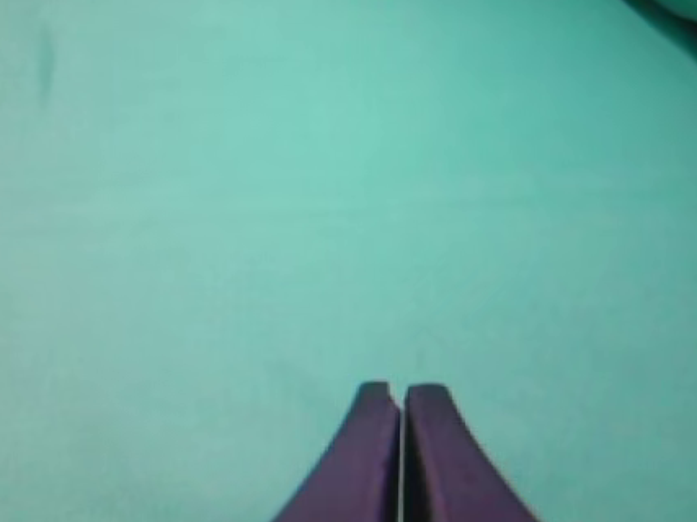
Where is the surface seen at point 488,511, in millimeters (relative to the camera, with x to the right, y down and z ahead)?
(14, 25, 83)

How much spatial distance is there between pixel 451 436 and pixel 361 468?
0.52 inches

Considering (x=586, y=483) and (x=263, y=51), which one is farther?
(x=263, y=51)

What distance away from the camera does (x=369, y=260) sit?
0.343m

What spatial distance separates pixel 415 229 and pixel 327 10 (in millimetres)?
256

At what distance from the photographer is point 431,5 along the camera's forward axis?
54.4 centimetres

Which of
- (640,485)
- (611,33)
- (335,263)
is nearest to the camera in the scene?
(640,485)

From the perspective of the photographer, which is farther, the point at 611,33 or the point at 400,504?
the point at 611,33

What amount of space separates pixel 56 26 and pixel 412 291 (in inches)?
14.39

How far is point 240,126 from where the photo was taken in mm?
435

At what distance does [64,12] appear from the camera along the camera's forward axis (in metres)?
0.577

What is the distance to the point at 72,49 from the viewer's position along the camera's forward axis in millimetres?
526

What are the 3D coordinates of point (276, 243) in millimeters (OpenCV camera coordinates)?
(-32, -8, 357)

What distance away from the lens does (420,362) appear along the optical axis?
298 millimetres

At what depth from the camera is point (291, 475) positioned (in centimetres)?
26.8

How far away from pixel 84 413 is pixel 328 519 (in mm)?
233

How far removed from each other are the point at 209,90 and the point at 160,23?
0.365 ft

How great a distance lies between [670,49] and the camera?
0.470 m

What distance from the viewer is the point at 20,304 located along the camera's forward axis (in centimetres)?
34.0

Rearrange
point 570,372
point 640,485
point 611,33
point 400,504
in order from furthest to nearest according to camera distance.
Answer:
point 611,33 → point 570,372 → point 640,485 → point 400,504

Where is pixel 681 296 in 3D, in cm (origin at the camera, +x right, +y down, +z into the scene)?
(13.1, 1.4, 31.1)

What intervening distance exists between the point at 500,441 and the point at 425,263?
0.093 meters

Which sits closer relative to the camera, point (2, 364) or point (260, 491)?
point (260, 491)
